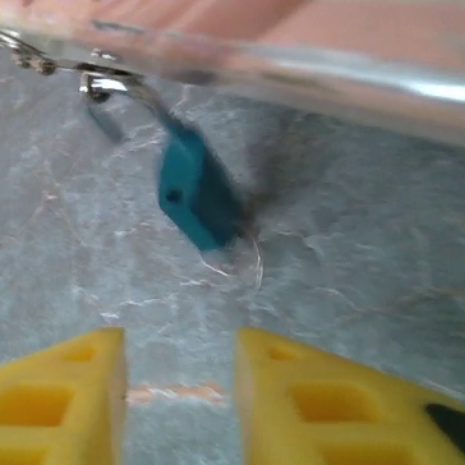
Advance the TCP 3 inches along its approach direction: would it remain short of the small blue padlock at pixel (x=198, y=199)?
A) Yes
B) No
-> B
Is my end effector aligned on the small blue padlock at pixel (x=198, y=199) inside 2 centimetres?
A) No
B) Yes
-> B
